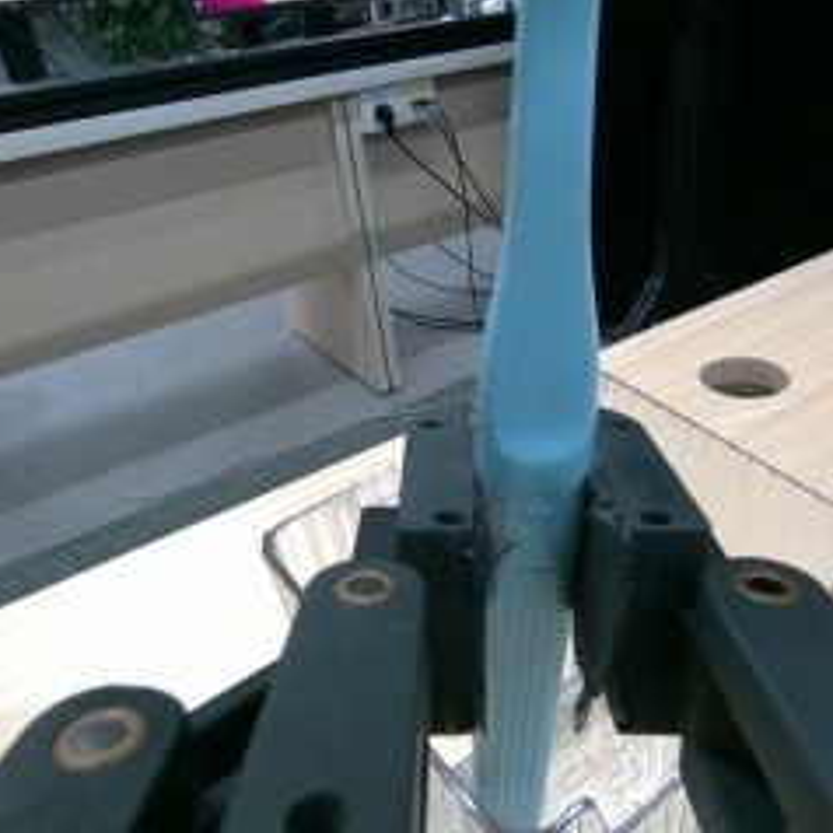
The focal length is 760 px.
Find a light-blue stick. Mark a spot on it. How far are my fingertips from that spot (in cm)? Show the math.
Where the fingertips would meet: at (527, 456), depth ≈ 11.2 cm
Light-blue stick: at (537, 362), depth ≈ 8.1 cm
Ahead = object depth - fingertip depth = 8.1 - 11.2 = -3.1 cm
Right of the fingertips ≈ -0.2 cm
Down from the fingertips ≈ -1.2 cm
Straight-line distance = √(ahead² + right² + down²) = √((-3.1)² + (-0.2)² + (-1.2)²) = 3.3 cm
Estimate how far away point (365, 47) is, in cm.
126.7
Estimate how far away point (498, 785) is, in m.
0.095
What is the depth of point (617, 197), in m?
1.478
